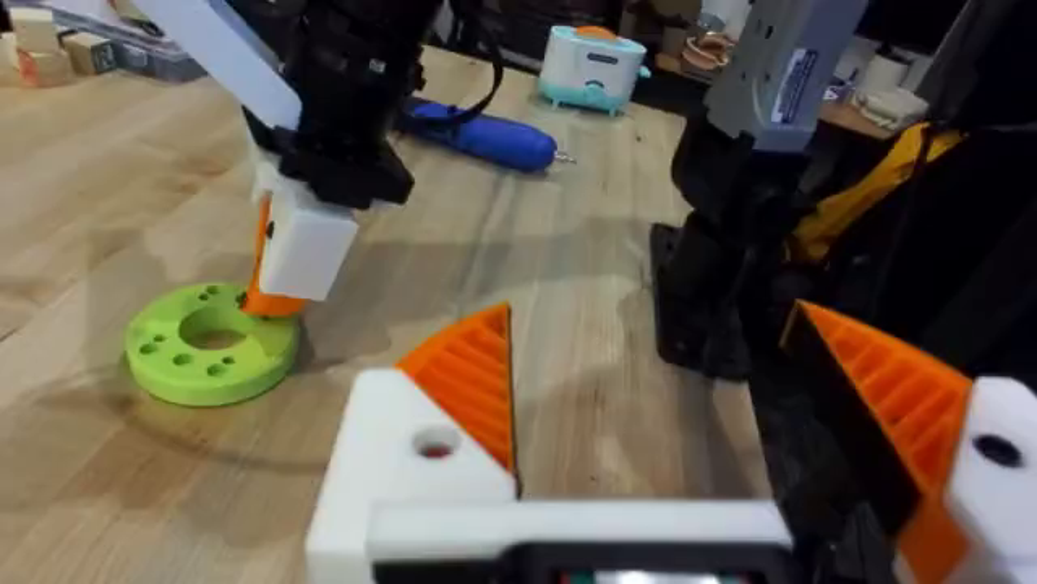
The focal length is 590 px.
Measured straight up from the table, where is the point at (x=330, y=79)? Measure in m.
0.171 m
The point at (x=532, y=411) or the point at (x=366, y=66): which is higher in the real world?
the point at (x=366, y=66)
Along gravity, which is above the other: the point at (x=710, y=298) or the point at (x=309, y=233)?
the point at (x=309, y=233)
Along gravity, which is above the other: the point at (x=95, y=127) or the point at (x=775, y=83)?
the point at (x=775, y=83)
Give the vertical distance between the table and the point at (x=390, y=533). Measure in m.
0.190 m
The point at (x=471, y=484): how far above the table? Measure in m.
0.188 m
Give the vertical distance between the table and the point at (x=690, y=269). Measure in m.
0.038 m
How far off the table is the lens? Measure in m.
0.271 m
